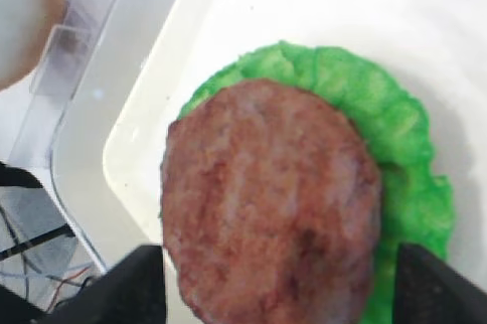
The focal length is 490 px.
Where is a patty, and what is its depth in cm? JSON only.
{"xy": [272, 192], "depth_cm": 14.3}
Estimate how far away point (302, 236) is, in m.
0.140
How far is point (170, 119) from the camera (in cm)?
24.2
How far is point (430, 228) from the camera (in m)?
0.151
